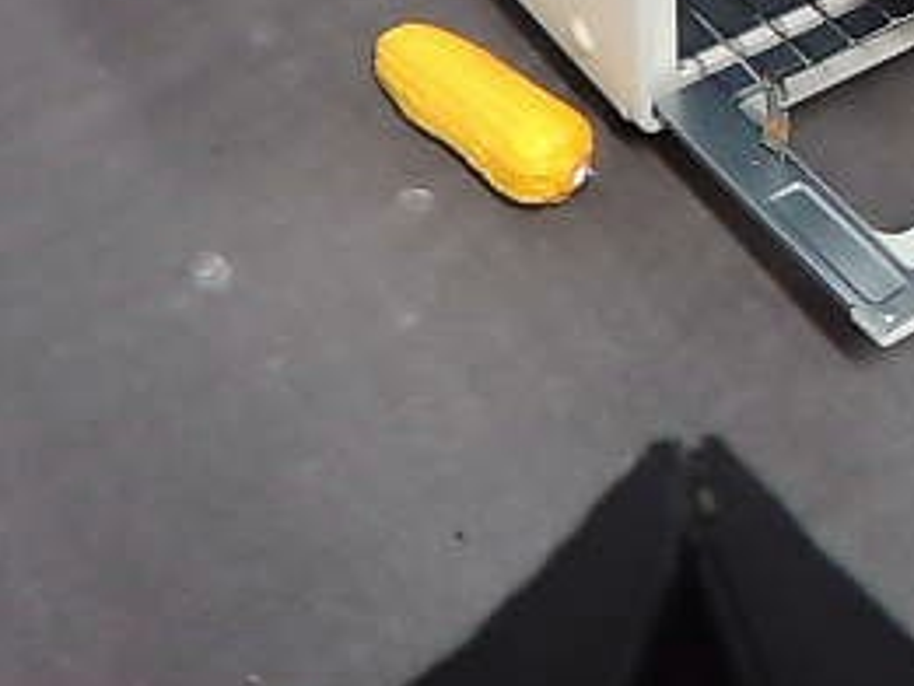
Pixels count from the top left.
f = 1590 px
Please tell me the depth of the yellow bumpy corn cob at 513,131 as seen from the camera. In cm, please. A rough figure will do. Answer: 67 centimeters.
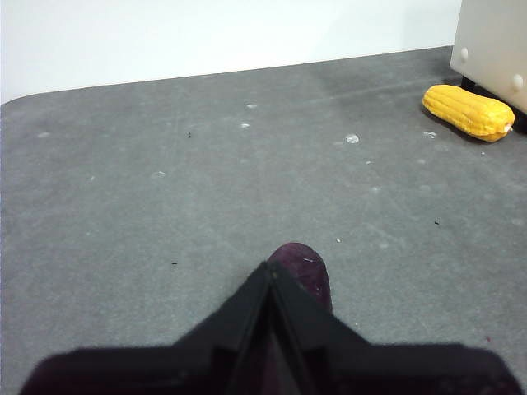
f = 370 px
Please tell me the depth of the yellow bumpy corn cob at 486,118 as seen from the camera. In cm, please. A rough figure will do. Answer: 40 centimeters.
